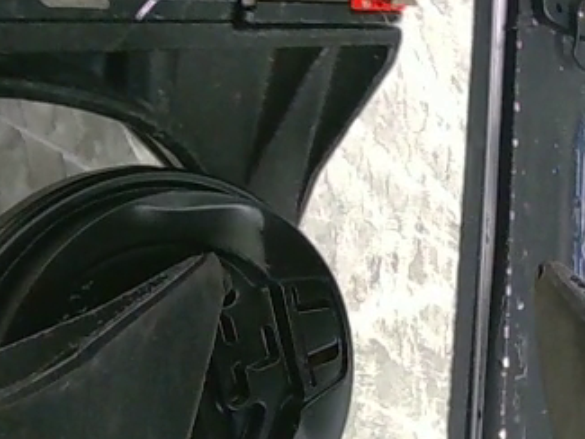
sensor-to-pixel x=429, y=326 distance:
13.6 in
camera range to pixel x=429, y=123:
13.8 in
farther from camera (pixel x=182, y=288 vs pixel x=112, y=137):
Pixel x=112, y=137
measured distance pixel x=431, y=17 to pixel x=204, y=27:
9.7 in
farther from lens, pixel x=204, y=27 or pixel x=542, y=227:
Pixel x=542, y=227
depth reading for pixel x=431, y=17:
13.9 in
